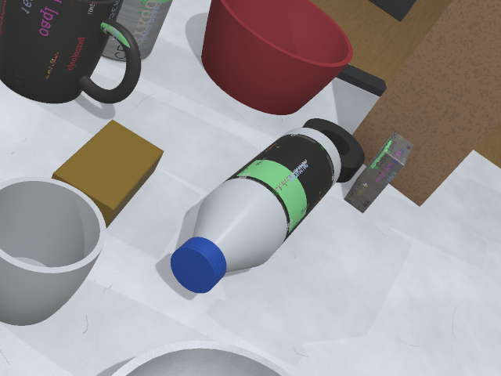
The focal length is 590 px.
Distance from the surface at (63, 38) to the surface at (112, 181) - 9.9 cm
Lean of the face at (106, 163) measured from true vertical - 90 degrees
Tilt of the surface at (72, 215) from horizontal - 87 degrees
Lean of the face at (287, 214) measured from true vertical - 46 degrees
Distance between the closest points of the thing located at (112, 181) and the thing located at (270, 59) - 13.8 cm
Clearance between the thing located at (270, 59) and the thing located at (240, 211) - 6.5 cm
